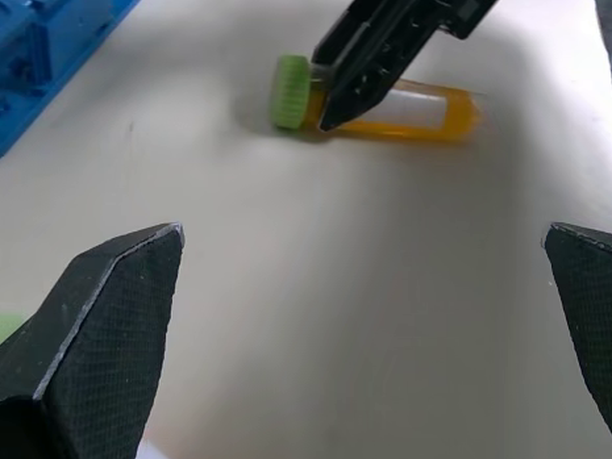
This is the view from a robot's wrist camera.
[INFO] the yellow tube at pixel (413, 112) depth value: 25.4 centimetres
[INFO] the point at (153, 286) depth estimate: 8.8 centimetres
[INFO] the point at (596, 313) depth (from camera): 8.4 centimetres
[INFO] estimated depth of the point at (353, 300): 18.8 centimetres
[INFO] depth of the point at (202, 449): 14.2 centimetres
